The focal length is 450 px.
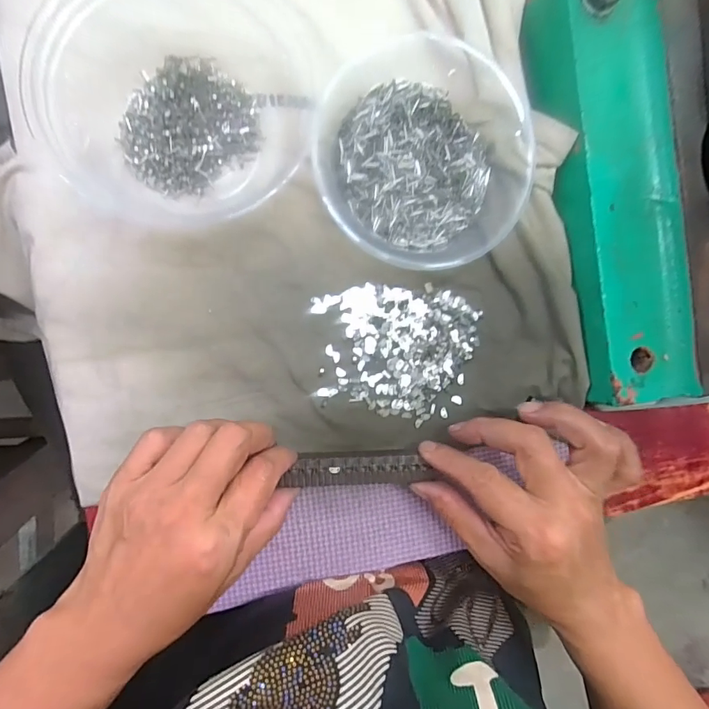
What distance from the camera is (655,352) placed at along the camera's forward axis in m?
0.27

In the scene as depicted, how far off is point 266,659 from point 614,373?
23.9cm

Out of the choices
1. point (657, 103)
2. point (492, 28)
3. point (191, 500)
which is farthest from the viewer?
point (492, 28)

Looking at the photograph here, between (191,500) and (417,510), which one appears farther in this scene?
(417,510)

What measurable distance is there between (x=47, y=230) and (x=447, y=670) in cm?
32.5

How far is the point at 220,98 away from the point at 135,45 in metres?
0.05

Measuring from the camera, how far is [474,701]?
0.22 m

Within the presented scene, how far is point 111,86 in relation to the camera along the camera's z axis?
25.7cm

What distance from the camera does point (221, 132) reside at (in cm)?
27.0

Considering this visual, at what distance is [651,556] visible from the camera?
116.3 cm

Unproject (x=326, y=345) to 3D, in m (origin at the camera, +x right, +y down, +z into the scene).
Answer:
(-0.018, -0.005, 0.281)

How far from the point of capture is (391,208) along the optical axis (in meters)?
0.27

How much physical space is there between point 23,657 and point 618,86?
41.8 centimetres

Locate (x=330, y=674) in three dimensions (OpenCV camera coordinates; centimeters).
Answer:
(-1.1, 14.8, 21.0)

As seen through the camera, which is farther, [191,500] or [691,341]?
[691,341]

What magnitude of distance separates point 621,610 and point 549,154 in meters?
0.27

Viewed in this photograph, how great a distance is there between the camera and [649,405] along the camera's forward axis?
1.074 ft

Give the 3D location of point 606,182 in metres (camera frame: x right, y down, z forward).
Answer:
(0.143, -0.098, 0.258)

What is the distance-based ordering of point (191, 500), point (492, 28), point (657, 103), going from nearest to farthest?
point (191, 500)
point (657, 103)
point (492, 28)

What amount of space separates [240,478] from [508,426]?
0.14 metres

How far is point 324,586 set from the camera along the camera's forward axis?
0.28m

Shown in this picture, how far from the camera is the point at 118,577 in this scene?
0.21 m
